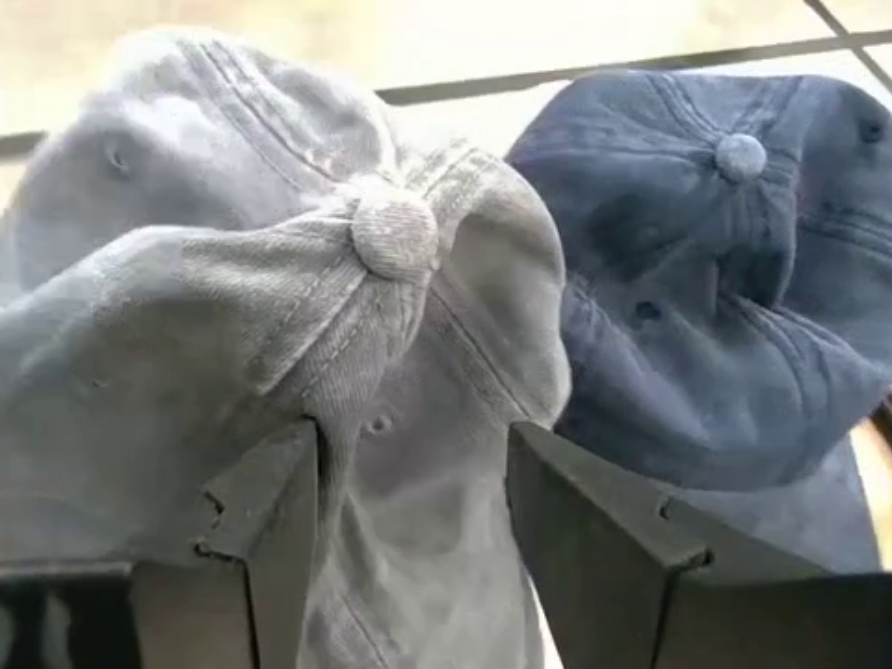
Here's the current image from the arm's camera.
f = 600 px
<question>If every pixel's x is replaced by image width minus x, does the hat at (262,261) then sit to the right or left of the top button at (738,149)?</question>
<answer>Right</answer>
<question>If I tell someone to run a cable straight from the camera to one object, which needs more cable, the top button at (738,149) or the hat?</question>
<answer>The top button</answer>
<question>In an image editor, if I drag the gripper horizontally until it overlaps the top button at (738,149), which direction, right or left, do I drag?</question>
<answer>Right</answer>
